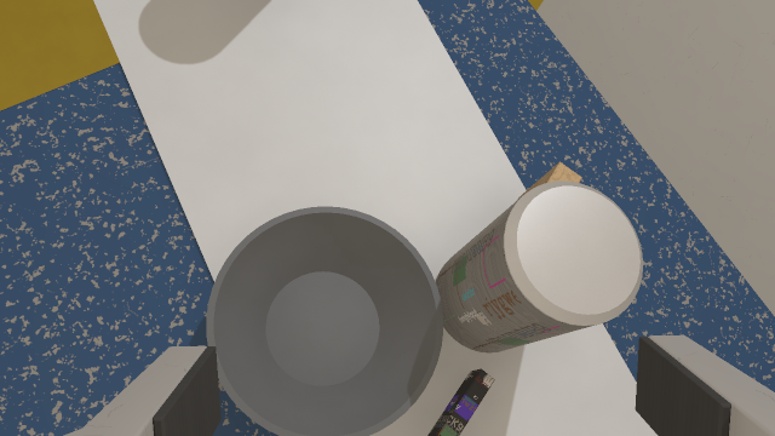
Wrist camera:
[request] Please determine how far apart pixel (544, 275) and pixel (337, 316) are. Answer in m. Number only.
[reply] 0.140
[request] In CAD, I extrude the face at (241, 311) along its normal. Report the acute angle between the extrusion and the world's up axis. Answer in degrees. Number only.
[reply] 52
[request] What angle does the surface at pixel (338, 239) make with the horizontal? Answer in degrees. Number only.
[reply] 52
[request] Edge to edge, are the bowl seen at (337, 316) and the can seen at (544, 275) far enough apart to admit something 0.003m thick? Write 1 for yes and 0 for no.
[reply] 1
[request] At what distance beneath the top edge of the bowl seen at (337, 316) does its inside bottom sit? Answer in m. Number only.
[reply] 0.034
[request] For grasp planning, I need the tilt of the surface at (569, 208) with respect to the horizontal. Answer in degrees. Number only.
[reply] 0
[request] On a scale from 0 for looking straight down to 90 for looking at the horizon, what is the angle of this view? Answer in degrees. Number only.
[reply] 22
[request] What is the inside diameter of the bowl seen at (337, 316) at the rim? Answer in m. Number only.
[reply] 0.118
